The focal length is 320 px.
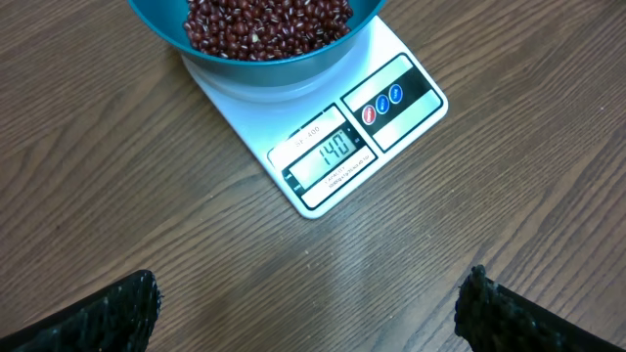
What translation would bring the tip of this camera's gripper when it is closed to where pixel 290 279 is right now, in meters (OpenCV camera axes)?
(-0.017, 0.045, 0.149)

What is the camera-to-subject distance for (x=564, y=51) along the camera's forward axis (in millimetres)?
287

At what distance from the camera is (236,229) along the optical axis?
0.250 m

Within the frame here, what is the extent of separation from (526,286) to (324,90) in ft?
0.728

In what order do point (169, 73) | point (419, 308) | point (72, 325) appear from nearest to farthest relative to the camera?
point (72, 325) < point (419, 308) < point (169, 73)

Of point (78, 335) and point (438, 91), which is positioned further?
point (438, 91)

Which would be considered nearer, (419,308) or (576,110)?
(419,308)

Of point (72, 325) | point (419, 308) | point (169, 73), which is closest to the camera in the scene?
point (72, 325)

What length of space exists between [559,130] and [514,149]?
1.83 inches

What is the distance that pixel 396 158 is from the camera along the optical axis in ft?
0.866

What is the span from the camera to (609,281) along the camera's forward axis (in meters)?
0.250

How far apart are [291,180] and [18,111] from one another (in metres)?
0.241

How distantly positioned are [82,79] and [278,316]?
0.258 m

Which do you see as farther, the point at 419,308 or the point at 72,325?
the point at 419,308

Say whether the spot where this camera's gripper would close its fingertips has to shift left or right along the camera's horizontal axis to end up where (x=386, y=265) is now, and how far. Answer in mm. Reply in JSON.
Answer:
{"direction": "right", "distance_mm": 57}

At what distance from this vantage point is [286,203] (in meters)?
0.255

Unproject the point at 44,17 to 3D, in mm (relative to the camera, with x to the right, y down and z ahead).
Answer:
(-242, -143, 282)

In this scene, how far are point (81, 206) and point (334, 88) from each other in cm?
22.2

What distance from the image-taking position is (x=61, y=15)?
0.283 m

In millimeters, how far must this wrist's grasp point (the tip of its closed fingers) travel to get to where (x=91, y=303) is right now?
55

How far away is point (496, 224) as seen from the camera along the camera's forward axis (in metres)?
0.256

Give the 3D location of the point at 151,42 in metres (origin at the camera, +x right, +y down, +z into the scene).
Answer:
(-0.145, -0.119, 0.279)

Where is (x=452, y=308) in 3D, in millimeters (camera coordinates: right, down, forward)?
(106, 101, 243)

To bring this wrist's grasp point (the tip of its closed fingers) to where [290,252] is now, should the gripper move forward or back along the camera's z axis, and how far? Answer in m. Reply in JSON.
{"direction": "forward", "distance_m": 0.152}

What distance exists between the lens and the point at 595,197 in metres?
0.263

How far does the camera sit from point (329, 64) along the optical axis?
20.6 cm

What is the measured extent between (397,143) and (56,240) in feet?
0.912
